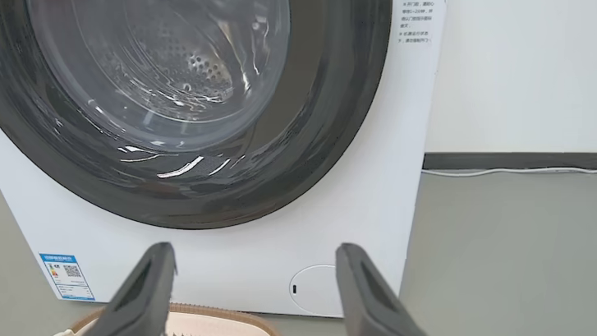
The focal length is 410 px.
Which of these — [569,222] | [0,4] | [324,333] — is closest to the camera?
[0,4]

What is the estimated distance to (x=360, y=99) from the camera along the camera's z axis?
47.9 centimetres

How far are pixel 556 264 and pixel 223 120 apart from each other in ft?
2.287

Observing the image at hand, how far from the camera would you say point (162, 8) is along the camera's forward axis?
0.508 m

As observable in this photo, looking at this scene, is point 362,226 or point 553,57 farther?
point 553,57

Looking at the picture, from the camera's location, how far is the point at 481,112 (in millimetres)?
1127

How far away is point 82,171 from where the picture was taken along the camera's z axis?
536 millimetres

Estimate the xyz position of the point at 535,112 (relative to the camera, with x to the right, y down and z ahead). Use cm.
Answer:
(59.4, -13.6, 112.7)

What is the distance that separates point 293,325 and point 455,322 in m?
0.270

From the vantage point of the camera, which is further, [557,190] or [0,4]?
[557,190]

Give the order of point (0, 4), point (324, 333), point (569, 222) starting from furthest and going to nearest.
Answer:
point (569, 222), point (324, 333), point (0, 4)

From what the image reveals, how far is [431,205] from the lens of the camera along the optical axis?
101.2cm

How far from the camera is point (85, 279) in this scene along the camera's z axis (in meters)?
0.687

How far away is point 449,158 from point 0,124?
1.051 meters

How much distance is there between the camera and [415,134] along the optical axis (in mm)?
526

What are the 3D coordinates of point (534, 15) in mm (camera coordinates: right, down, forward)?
(519, -335, 1012)

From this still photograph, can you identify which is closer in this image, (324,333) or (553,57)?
(324,333)

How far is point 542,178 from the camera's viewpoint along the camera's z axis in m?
1.115

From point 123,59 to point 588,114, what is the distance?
112.3cm

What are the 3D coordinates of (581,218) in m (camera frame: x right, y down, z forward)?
(0.615, 0.113, 0.952)

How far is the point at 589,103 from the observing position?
1111mm

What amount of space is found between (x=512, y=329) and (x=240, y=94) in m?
0.569

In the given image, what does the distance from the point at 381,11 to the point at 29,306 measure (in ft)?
2.629
